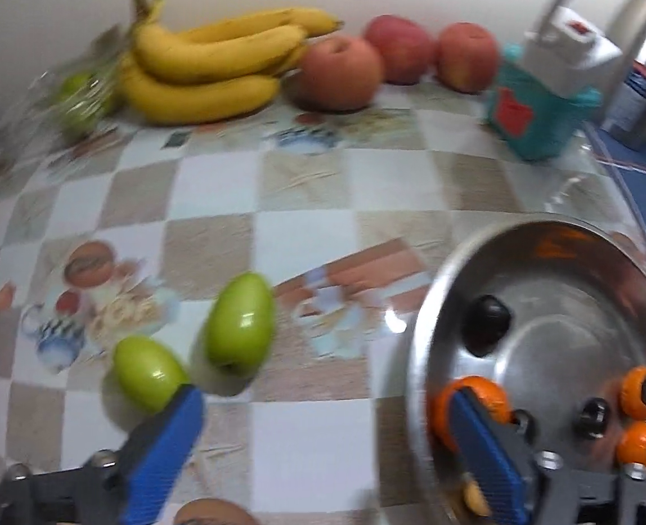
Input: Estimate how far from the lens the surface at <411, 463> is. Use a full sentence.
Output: The distance between the camera and the surface at <411, 463> comes out to 6.1 inches.
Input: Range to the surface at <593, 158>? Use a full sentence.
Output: The depth of the surface at <593, 158> is 10.9 inches.
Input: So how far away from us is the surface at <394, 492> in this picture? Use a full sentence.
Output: As far as I can tell, the surface at <394, 492> is 5.8 inches from the camera.
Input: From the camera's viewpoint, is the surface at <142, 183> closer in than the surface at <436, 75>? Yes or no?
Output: Yes
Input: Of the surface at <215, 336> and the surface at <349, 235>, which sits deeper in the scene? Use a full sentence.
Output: Of the surface at <215, 336> and the surface at <349, 235>, the camera is farther from the surface at <349, 235>.
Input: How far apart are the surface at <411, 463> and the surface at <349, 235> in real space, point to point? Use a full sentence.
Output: Between the surface at <411, 463> and the surface at <349, 235>, the distance is 5.6 inches.
